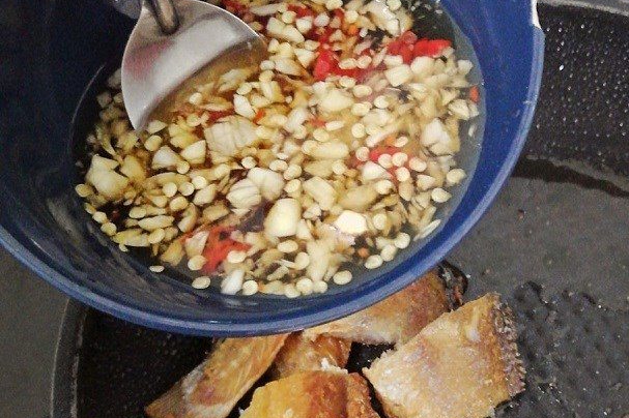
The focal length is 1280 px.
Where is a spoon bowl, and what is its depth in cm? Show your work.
Pixel: (181, 55)
Edge pixels: (121, 90), (240, 20)
Span in the image = √((240 - 121)² + (90 - 20)²) = 138 px
True span ≈ 4.2 cm
Depth = focal length · true span / span in the image = 1280 · 4.2 / 138 = 39.0 cm
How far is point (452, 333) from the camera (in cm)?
44.5
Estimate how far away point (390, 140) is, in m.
0.391
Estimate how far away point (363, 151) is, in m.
0.390
